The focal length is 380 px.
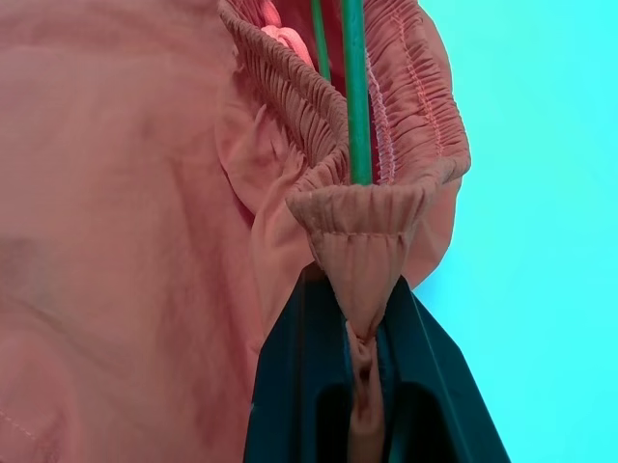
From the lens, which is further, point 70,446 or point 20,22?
point 20,22

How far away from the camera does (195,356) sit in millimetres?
113

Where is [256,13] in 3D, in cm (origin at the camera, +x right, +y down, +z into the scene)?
(-1.9, -8.3, 14.5)

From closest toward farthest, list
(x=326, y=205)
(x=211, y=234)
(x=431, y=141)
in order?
1. (x=326, y=205)
2. (x=431, y=141)
3. (x=211, y=234)

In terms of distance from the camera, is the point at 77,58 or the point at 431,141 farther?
the point at 77,58

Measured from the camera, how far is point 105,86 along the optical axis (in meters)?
0.17

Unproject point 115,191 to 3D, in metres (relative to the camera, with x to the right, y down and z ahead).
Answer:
(-0.071, -0.015, 0.142)

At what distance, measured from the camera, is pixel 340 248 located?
2.50 inches

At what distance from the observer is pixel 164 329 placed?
0.12 m

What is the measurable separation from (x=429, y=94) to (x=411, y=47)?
0.02 meters

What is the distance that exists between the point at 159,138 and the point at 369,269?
13.0 centimetres

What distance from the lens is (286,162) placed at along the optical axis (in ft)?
0.45

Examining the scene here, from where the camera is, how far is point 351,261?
63 mm

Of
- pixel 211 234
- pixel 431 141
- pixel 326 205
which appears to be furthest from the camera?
pixel 211 234

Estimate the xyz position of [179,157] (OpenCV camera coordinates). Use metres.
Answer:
(-0.052, -0.030, 0.158)

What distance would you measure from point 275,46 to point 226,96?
0.05 meters

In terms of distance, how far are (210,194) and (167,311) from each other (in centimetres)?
5.1

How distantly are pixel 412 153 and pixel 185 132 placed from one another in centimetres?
10.6

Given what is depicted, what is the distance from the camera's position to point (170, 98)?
175mm

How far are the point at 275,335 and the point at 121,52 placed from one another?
0.587ft

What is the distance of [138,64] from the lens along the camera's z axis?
0.18 meters

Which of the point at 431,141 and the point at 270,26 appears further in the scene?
the point at 270,26

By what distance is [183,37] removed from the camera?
18.9cm
